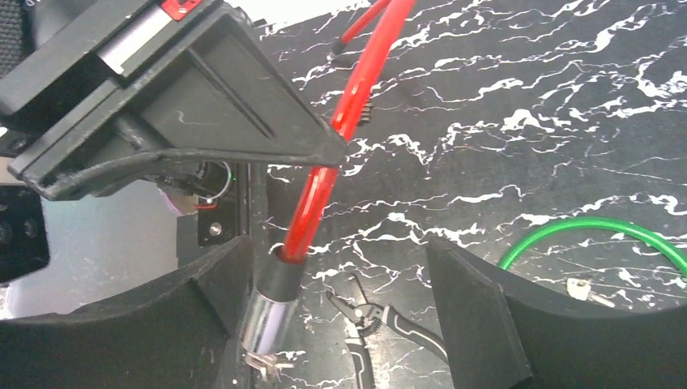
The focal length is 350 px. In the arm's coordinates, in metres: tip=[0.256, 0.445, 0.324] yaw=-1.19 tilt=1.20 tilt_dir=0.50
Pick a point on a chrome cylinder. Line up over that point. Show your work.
Chrome cylinder: at (271, 316)
Spot straight below the gripper: (412, 284)
Offset right in the image ≈ -0.046 m
Offset up in the image ≈ -0.030 m
Image right, in the arm's axes = (cos(yaw), sin(yaw)) = (cos(-1.19), sin(-1.19)) = (0.372, -0.928)
Image up, in the arm's axes = (-sin(yaw), cos(yaw)) = (0.928, 0.372)
Move = offset right × image right + offset up × image up = -0.046 × (0.372, -0.928) + (-0.030) × (0.928, 0.372) = (-0.045, 0.032) m
Target = tip + move = (0.256, 0.445) + (-0.045, 0.032) = (0.211, 0.477) m
Length of the move = √((-0.045)² + 0.032²) = 0.055 m
Lined up before the move (within 0.02 m)? 0.055 ≥ 0.02, so no
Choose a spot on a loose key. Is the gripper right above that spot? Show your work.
Loose key: at (587, 292)
Spot straight below the gripper: (412, 284)
Offset right in the image ≈ 0.183 m
Offset up in the image ≈ -0.014 m
Image right, in the arm's axes = (cos(yaw), sin(yaw)) = (cos(-1.19), sin(-1.19)) = (0.372, -0.928)
Image up, in the arm's axes = (-sin(yaw), cos(yaw)) = (0.928, 0.372)
Move = offset right × image right + offset up × image up = 0.183 × (0.372, -0.928) + (-0.014) × (0.928, 0.372) = (0.055, -0.175) m
Target = tip + move = (0.256, 0.445) + (0.055, -0.175) = (0.311, 0.270) m
Length of the move = √(0.055² + (-0.175)²) = 0.183 m
Lined up (within 0.02 m)? 0.183 ≥ 0.02, so no
